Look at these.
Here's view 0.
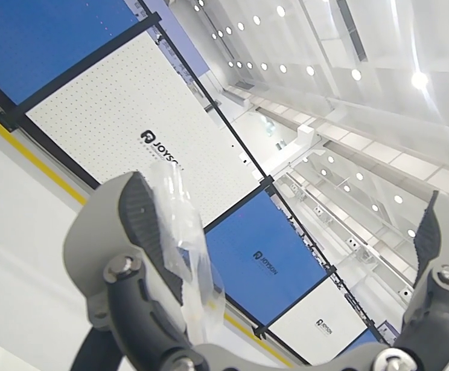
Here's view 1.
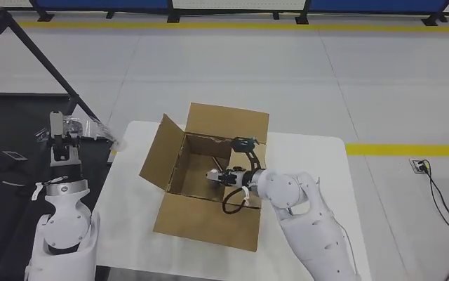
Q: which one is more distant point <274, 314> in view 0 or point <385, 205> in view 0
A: point <385, 205> in view 0
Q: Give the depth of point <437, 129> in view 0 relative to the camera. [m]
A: 7.94 metres
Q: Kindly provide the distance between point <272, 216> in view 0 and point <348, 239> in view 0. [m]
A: 10.80 metres
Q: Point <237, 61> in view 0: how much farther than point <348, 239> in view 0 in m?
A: 4.42 metres
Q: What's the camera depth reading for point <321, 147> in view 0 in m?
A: 13.84 metres
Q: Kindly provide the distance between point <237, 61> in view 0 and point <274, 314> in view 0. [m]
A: 15.81 metres
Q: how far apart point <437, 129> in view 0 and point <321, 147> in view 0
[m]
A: 6.22 metres
